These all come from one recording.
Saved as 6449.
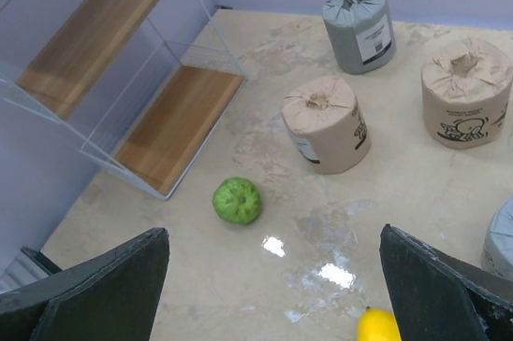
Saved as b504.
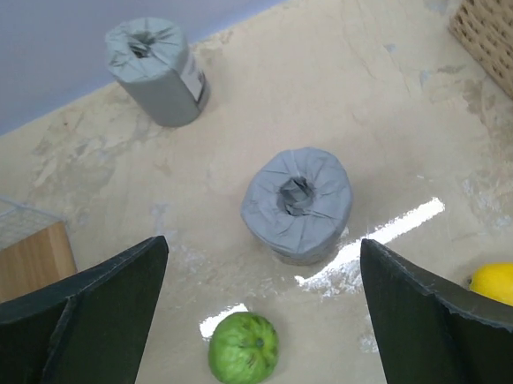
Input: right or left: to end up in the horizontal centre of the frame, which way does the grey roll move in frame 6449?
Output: left
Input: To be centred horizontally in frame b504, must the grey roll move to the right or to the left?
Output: right
